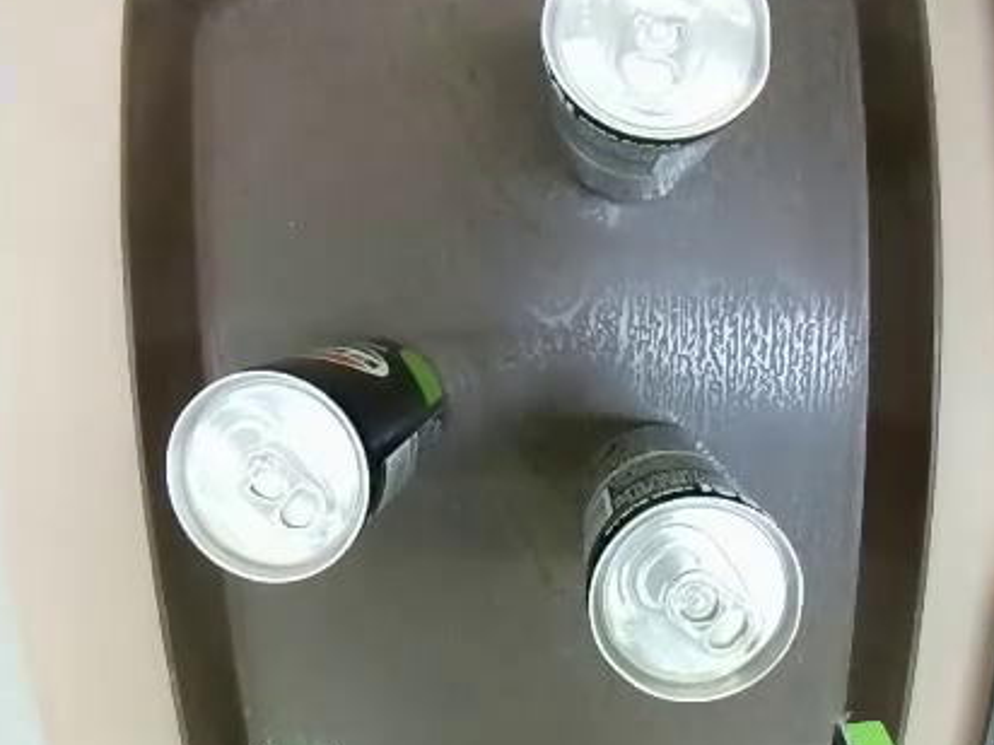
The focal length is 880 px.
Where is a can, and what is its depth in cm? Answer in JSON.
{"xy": [290, 452], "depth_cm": 20.0}
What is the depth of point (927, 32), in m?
0.251
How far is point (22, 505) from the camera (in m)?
0.338
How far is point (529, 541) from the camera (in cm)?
32.5
